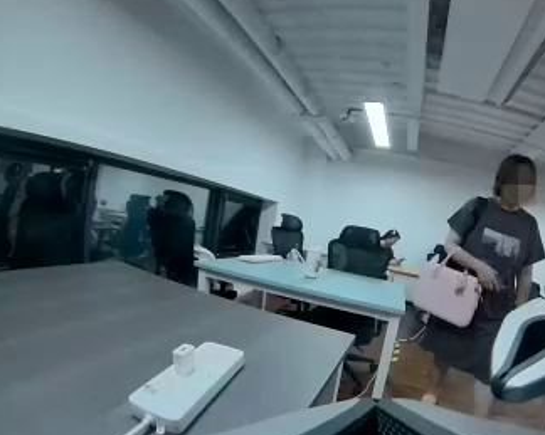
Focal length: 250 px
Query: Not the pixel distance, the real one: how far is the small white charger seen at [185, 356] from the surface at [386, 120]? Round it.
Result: Measured point to point, the small white charger seen at [185, 356] and the surface at [386, 120] are 2.8 m apart.
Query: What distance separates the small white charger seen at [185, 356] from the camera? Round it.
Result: The camera's distance to the small white charger seen at [185, 356] comes out to 0.4 m.
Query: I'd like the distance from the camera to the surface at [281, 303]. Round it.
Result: The scene depth at the surface at [281, 303] is 2.5 m.
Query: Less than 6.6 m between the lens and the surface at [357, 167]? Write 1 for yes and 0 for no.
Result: 1
